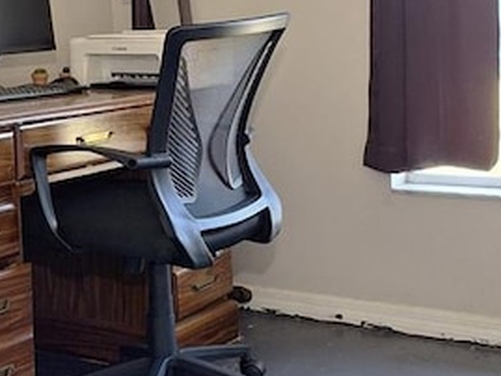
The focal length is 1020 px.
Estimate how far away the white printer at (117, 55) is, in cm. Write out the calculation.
Opposite edges: (69, 59), (162, 57)
True size ≈ 29.9 cm
Apparent size = sqrt((162 - 69)^2 + (59 - 57)^2) = 93 px
Depth = focal length * true size / apparent size = 1020 * 29.9 / 93 = 327.9 cm
